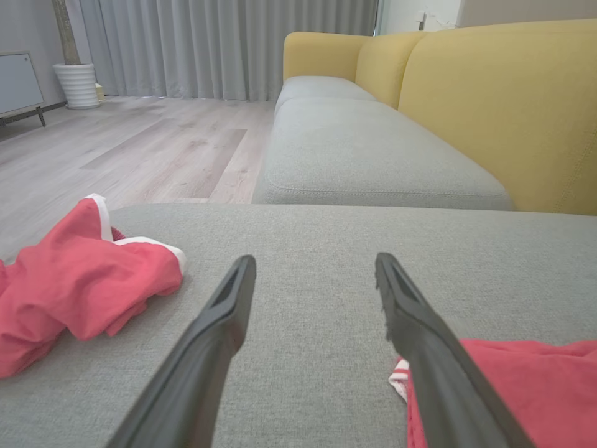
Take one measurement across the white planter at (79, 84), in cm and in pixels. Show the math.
Real size ≈ 29.0 cm
Edge pixels: (62, 88), (95, 82)
Apparent size = √((95 - 62)² + (88 - 82)²) = 34 px
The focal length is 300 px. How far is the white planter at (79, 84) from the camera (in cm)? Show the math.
Distance from the camera = focal length · real size / apparent size = 300 · 29.0 / 34 = 255.9 cm
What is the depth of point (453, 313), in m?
0.264
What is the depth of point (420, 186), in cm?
62.7
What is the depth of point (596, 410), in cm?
17.2
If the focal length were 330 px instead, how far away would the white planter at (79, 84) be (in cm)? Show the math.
Distance from the camera = focal length · real size / apparent size = 330 · 29.0 / 34 = 281.5 cm
